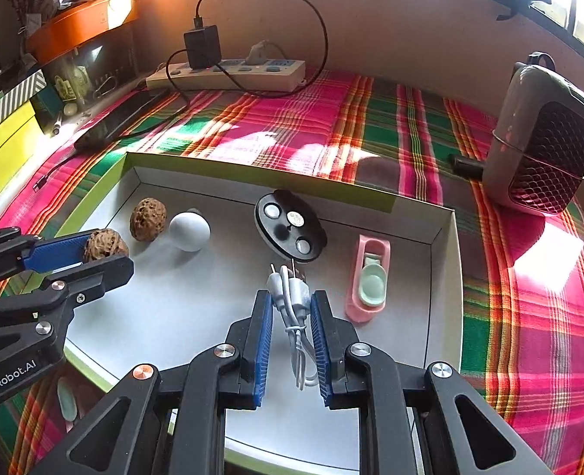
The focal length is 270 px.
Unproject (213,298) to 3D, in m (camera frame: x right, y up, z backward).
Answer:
(-0.045, -0.035, -0.145)

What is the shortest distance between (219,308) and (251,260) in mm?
35

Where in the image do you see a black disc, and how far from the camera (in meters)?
(291, 227), 0.150 meters

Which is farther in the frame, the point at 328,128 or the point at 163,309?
the point at 328,128

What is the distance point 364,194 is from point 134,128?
29.6 centimetres

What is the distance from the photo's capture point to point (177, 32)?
0.374 metres

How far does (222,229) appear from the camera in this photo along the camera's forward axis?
0.570ft

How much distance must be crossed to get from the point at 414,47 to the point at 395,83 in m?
0.071

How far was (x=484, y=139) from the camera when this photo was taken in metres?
0.259

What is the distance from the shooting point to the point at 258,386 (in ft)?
0.220

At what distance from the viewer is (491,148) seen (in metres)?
0.171

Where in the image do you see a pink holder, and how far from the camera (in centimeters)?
(368,280), 12.6 centimeters

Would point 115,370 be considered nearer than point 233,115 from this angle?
Yes

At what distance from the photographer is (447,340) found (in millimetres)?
105

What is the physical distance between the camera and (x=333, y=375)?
6.9 cm

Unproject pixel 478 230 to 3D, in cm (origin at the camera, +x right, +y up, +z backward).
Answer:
(14.8, 0.5, -17.4)

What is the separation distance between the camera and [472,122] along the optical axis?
0.941 ft

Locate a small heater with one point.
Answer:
(546,158)

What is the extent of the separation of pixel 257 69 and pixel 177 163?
0.222 m

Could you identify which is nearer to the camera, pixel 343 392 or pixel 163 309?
pixel 343 392

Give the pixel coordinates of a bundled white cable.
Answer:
(290, 293)
